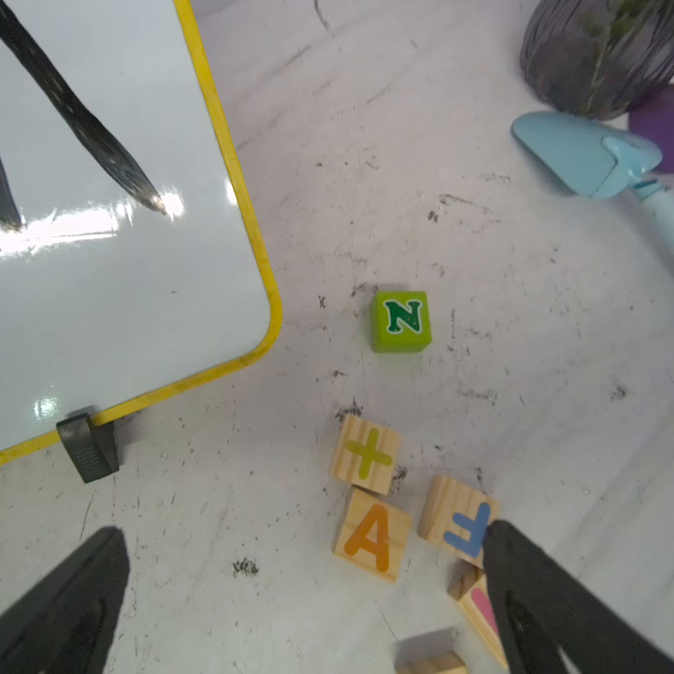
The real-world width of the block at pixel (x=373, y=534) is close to 0.03 m.
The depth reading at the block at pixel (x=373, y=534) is 0.18 m.
